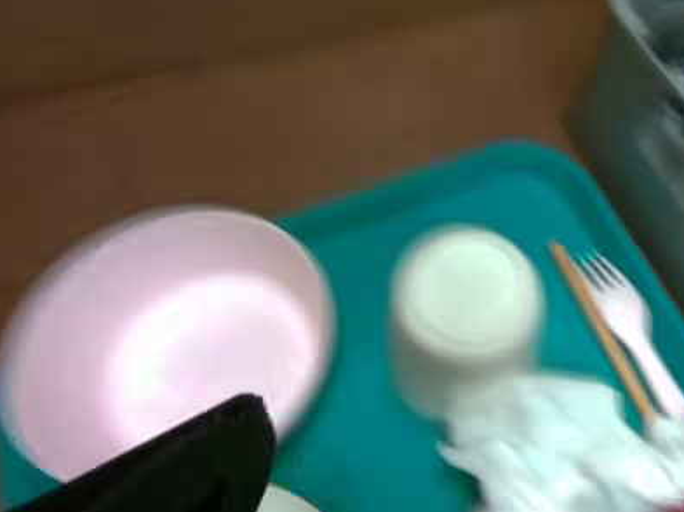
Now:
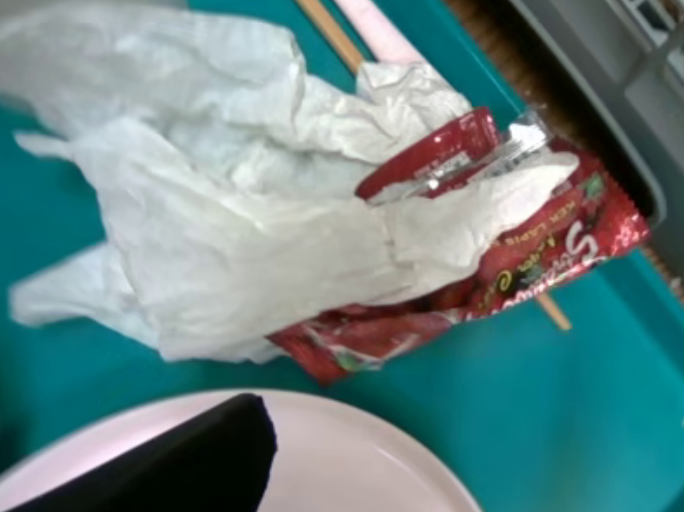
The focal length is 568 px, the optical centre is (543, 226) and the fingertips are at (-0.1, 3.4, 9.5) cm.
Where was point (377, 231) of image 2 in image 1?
out of view
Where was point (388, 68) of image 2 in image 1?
[679, 429]
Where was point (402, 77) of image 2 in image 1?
out of view
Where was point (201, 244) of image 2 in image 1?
out of view
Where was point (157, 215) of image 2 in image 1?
out of view
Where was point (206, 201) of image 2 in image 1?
out of view
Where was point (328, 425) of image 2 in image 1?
out of view
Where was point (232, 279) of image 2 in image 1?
out of view
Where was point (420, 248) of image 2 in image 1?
out of view
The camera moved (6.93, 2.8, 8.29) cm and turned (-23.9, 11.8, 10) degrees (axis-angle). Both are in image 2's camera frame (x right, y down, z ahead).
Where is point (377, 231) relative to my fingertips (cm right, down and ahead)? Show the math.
Match in image 1: out of view, so can't triangulate
Depth ≈ 18.2 cm
Right of the camera = (x - centre x) × depth / focal length = (377 - 543) × 18.2 / 568 = -5.3 cm
Down from the camera = (y - centre y) × depth / focal length = (231 - 226) × 18.2 / 568 = 0.2 cm
Offset = (right, down, depth) - fingertips = (-5.3, 0.2, 18.2) - (-0.1, 3.4, 9.5) = (-5.2, -3.2, 8.7) cm
If I closed now, would that point be between the fingertips? no
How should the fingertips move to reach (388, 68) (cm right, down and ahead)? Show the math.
Match in image 1: (679, 429)
Lens distortion: small
Corrected for the turn = (679, 429) rotated by (23.9, -11.8, -10) degrees = (565, 168)
Disparity in x = 565 - 388 = 177 px
Pixels from centre = 565 - 543 = 22 px
Depth = (focal length × move right - pixels from centre × move ahead) / disparity = (568 × 6.93 - 22 × 8.29) / 177 = (3936.24 - 182.38) / 177 = 3753.86 / 177 = 21.2 cm
Right of the camera = (x - centre x) × depth / focal length = (388 - 543) × 21.2 / 568 = -5.8 cm
Down from the camera = (y - centre y) × depth / focal length = (68 - 226) × 21.2 / 568 = -5.9 cm
Offset = (right, down, depth) - fingertips = (-5.8, -5.9, 21.2) - (-0.1, 3.4, 9.5) = (-5.7, -9.3, 11.7) cm
If I closed now, would that point be between the fingertips? no
